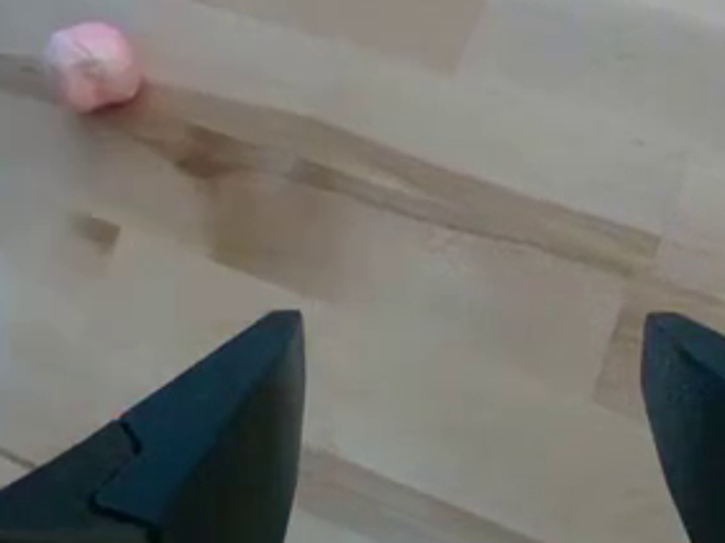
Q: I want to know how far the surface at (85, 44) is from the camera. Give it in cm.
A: The depth is 29 cm.
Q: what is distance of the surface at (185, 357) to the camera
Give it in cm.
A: Around 29 cm.
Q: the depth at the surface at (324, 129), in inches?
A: 11 in or so.
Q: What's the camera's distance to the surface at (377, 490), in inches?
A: Roughly 10 in from the viewpoint.
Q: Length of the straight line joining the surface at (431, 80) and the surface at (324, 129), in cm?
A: Just about 4 cm.
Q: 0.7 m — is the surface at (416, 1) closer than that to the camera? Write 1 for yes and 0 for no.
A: 1
